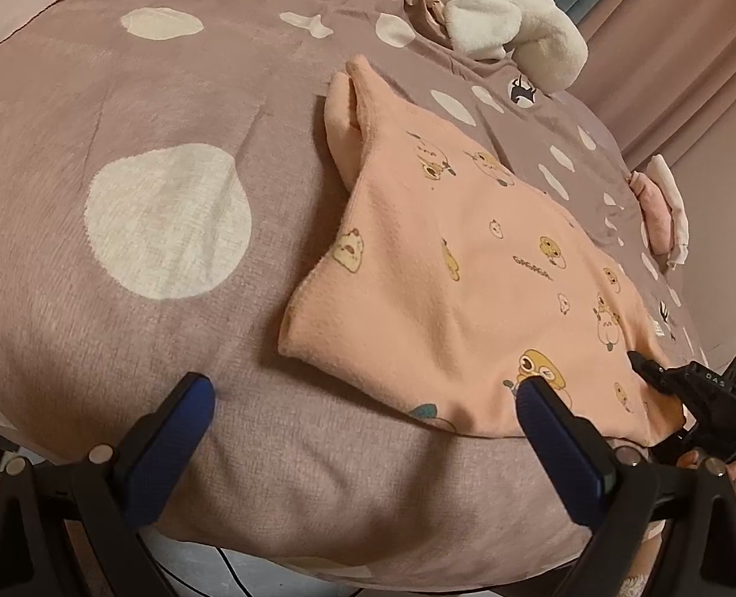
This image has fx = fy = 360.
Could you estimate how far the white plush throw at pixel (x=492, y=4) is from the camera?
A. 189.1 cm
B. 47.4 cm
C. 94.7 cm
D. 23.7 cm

B.

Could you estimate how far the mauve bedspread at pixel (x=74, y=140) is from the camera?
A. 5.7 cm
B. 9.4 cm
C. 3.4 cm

B.

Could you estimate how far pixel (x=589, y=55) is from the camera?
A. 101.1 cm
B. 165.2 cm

A.

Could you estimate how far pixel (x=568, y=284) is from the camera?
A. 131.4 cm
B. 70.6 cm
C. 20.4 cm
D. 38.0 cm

C.

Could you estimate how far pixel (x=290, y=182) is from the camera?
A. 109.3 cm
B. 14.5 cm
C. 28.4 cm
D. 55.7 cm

B.

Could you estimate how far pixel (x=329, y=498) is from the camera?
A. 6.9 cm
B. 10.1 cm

B.

